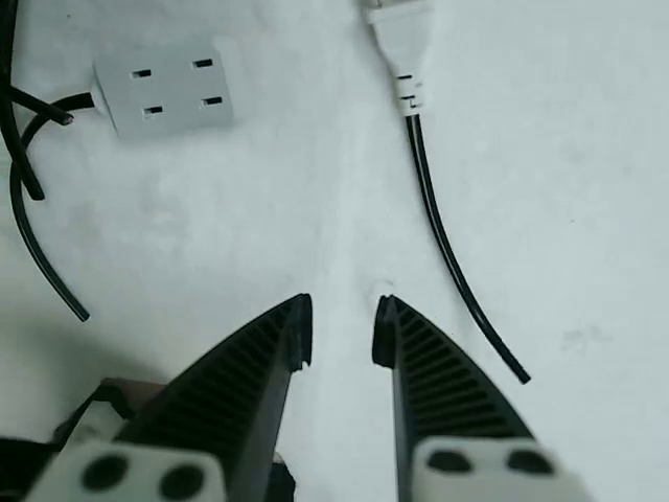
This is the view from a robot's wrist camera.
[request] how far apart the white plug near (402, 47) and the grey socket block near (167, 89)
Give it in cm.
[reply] Somewhere around 8 cm.
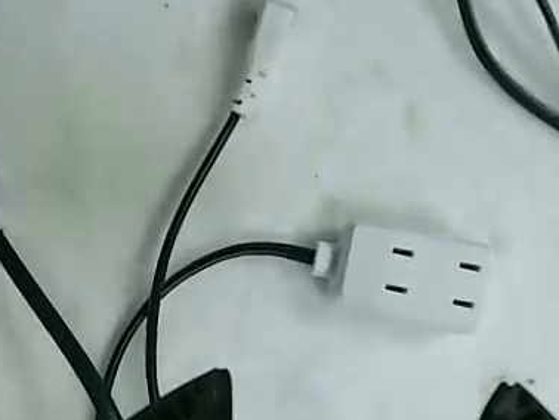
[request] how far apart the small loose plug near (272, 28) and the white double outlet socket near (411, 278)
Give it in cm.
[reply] Somewhere around 9 cm.
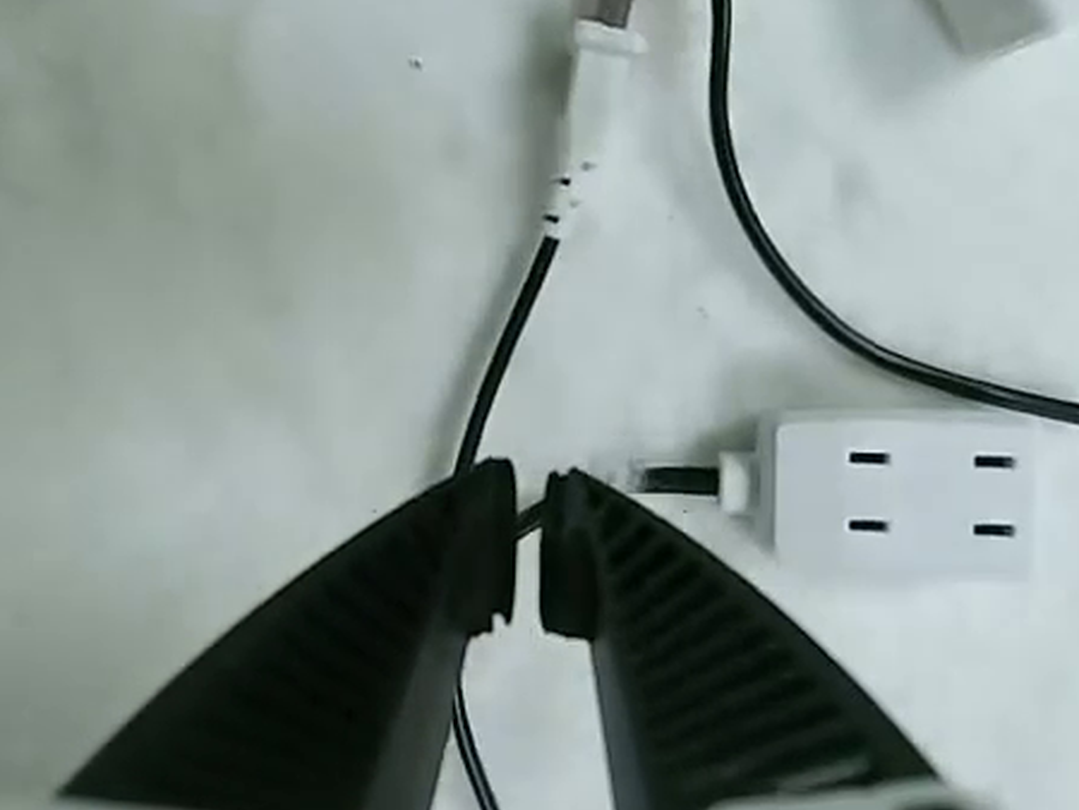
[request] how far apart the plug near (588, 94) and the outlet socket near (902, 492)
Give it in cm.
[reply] Somewhere around 9 cm.
